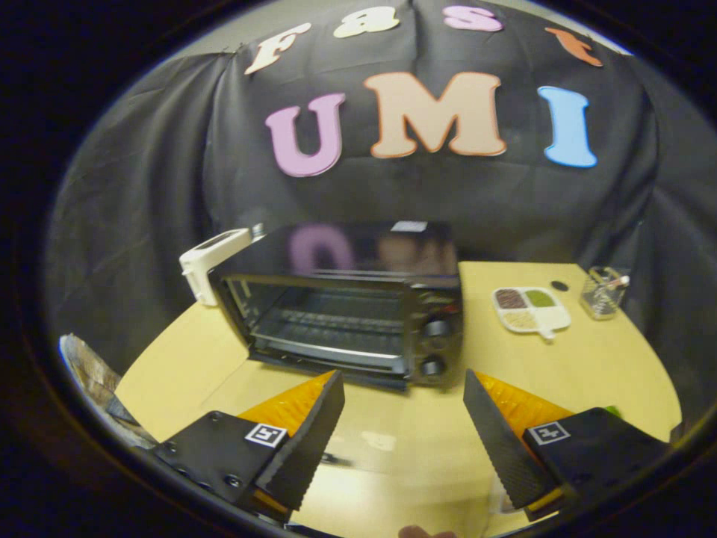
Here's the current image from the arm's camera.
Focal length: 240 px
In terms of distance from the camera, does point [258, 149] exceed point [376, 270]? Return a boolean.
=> true
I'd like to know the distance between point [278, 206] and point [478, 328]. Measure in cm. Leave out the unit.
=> 71.5
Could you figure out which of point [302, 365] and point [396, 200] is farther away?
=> point [396, 200]
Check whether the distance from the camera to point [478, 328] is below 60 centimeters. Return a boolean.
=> true
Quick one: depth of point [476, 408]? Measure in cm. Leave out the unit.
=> 9.8
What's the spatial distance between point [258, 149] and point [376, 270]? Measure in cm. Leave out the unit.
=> 74.0
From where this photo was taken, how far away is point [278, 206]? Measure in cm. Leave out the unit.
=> 77.0
